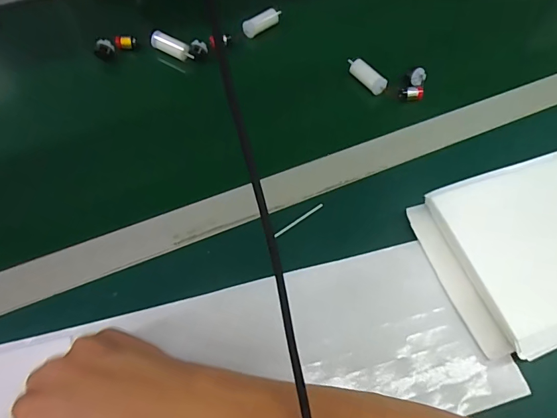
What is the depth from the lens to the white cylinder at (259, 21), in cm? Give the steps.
Edges: (243, 31), (281, 12)
Real size across the view ≈ 5.8 cm
Apparent size = √((281 - 243)² + (31 - 12)²) = 42 px
Focal length ≈ 390 px
Distance from the camera = focal length · real size / apparent size = 390 · 5.8 / 42 = 53.9 cm
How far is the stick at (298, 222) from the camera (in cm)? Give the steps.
Edges: (274, 236), (323, 204)
Real size across the view ≈ 5.9 cm
Apparent size = √((323 - 274)² + (236 - 204)²) = 59 px
Distance from the camera = focal length · real size / apparent size = 390 · 5.9 / 59 = 39.0 cm
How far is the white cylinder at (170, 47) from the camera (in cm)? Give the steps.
Edges: (150, 36), (194, 57)
Real size across the view ≈ 6.3 cm
Apparent size = √((194 - 150)² + (57 - 36)²) = 49 px
Distance from the camera = focal length · real size / apparent size = 390 · 6.3 / 49 = 50.1 cm
